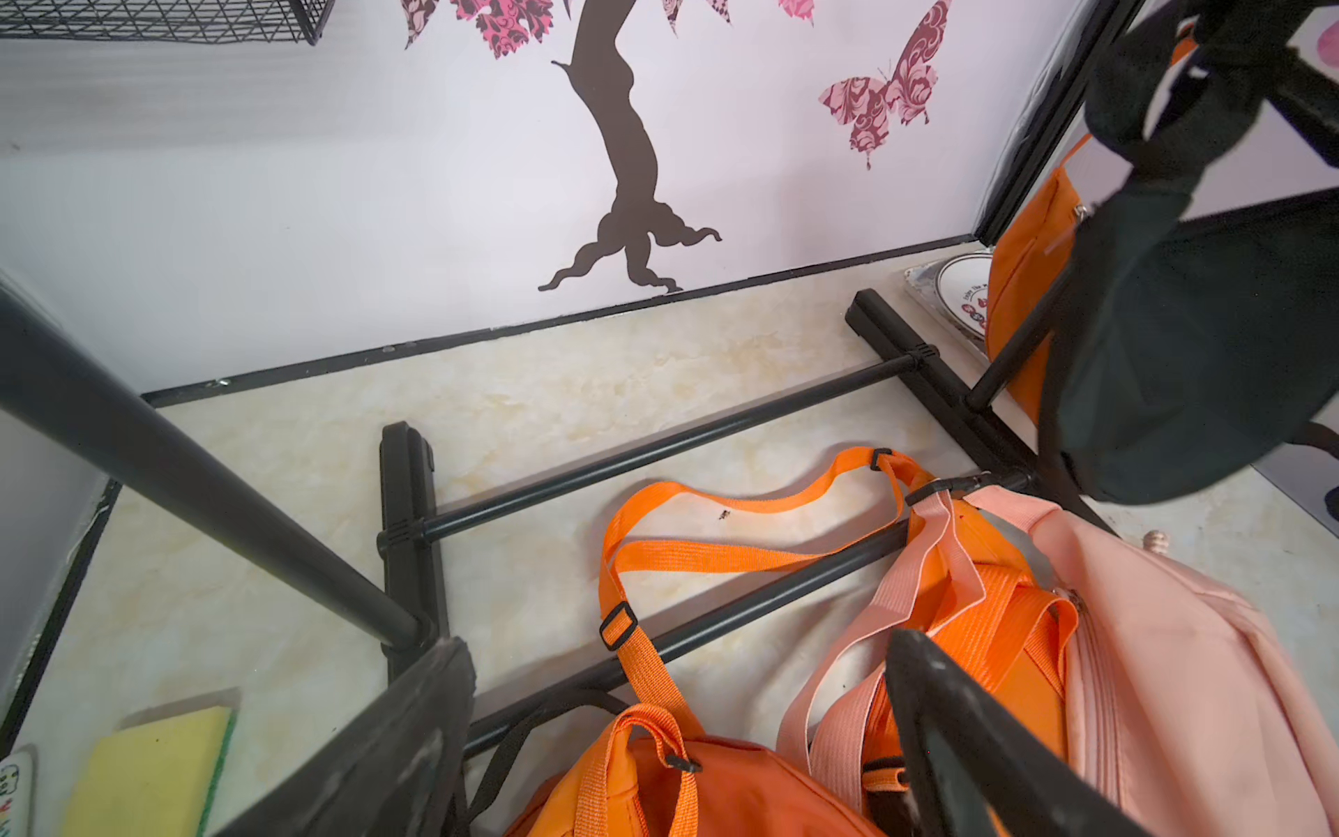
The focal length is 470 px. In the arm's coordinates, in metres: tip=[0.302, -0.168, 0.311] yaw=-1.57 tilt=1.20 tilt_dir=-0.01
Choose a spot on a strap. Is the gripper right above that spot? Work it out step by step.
Strap: at (671, 556)
Spot straight below the gripper: (662, 780)
Offset right in the picture ≈ 0.007 m
Offset up in the picture ≈ 0.151 m
Picture right, in the arm's axes = (cos(yaw), sin(yaw)) = (cos(-1.57), sin(-1.57)) = (0.001, -1.000)
Picture up, in the arm's axes = (-sin(yaw), cos(yaw)) = (1.000, 0.001)
Move = offset right · picture right + offset up · picture up = 0.007 · (0.001, -1.000) + 0.151 · (1.000, 0.001) = (0.151, -0.007) m
Goal = tip + move = (0.302, -0.168) + (0.151, -0.007) = (0.453, -0.175) m
Length of the move = √(0.151² + (-0.007)²) = 0.151 m
Lined up (within 0.02 m)? 0.151 ≥ 0.02, so no
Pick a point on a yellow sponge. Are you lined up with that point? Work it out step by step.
Yellow sponge: at (150, 774)
Spot straight below the gripper: (662, 780)
Offset right in the picture ≈ -0.324 m
Offset up in the picture ≈ 0.009 m
Picture right, in the arm's axes = (cos(yaw), sin(yaw)) = (cos(-1.57), sin(-1.57)) = (0.001, -1.000)
Picture up, in the arm's axes = (-sin(yaw), cos(yaw)) = (1.000, 0.001)
Move = offset right · picture right + offset up · picture up = -0.324 · (0.001, -1.000) + 0.009 · (1.000, 0.001) = (0.009, 0.324) m
Goal = tip + move = (0.302, -0.168) + (0.009, 0.324) = (0.311, 0.156) m
Length of the move = √(0.009² + 0.324²) = 0.324 m
Lined up (within 0.02 m)? 0.324 ≥ 0.02, so no
